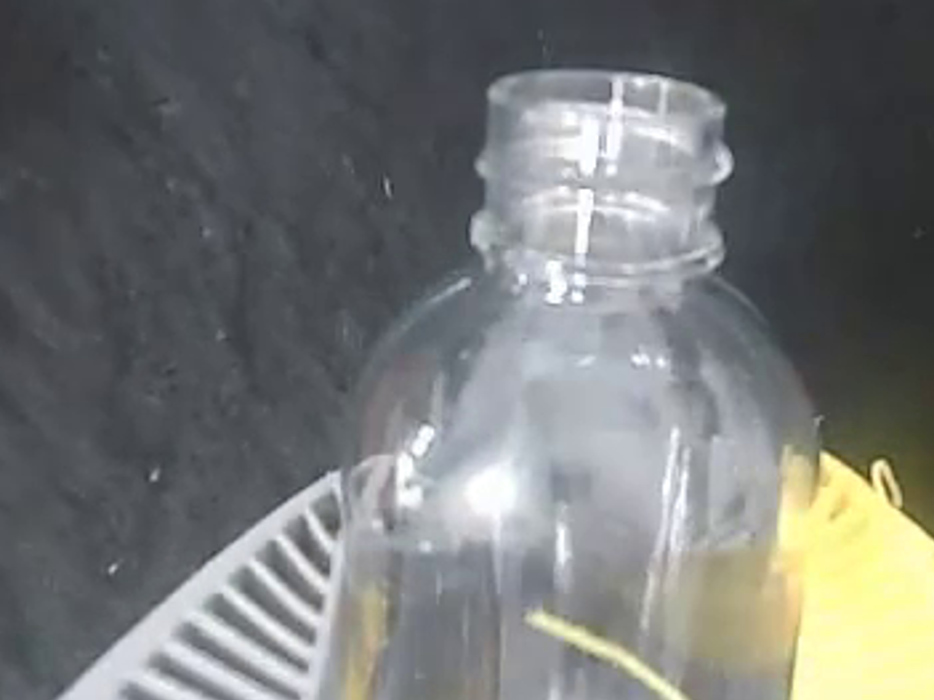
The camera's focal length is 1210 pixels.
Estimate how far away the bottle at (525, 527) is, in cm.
10.9
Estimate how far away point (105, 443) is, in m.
0.161
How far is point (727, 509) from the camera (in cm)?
10.7
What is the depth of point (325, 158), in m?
0.158
